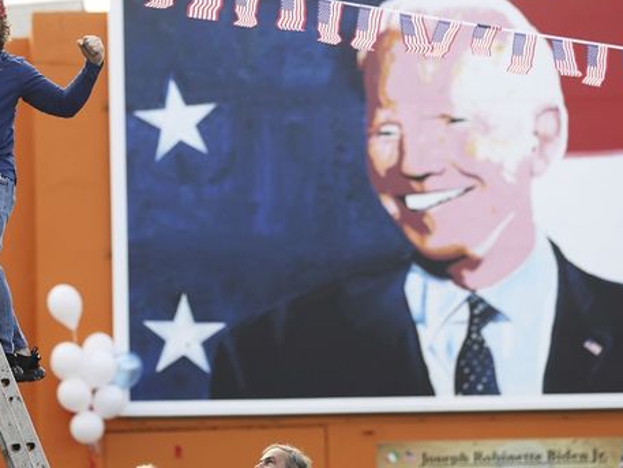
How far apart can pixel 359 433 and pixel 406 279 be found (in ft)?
4.91

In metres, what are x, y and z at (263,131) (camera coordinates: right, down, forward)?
(-0.44, -0.95, 33.06)

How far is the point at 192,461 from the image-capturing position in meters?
32.7

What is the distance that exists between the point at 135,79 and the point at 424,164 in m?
2.78

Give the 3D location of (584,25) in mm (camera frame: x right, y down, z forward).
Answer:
(2543, -1945, 33178)

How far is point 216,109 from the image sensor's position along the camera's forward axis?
33.0 metres

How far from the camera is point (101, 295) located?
3289cm

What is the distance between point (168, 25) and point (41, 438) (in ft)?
13.2

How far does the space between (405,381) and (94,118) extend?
379 cm

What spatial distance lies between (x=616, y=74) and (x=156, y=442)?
5998mm

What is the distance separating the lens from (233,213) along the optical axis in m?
33.0

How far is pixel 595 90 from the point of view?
3324 cm

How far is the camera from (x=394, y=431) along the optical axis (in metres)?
32.9

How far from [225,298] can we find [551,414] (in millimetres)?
3204

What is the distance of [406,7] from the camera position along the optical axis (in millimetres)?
32847

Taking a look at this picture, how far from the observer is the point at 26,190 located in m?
33.7

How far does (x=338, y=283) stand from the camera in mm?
32851

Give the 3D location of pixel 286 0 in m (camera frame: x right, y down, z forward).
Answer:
(-0.12, -1.17, 17.87)
